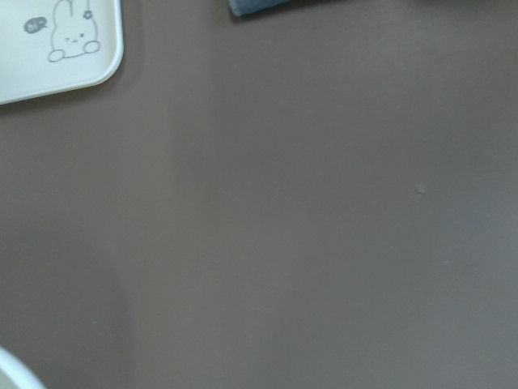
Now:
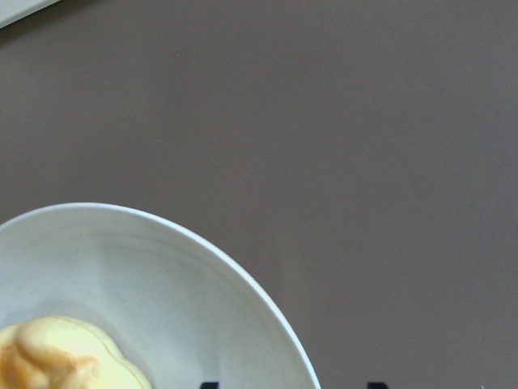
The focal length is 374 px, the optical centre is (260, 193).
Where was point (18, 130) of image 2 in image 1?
out of view
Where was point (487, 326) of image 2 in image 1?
out of view
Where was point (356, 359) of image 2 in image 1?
out of view
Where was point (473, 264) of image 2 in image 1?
out of view
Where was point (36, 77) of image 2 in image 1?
out of view
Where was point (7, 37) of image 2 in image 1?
out of view
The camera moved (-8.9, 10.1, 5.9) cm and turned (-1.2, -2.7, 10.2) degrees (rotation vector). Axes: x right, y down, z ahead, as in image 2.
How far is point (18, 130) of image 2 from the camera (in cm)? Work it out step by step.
Match in image 1: out of view, so can't triangulate
Depth ~ 33.7 cm
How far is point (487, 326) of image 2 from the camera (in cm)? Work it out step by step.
Match in image 1: out of view, so can't triangulate
Depth ~ 23.4 cm
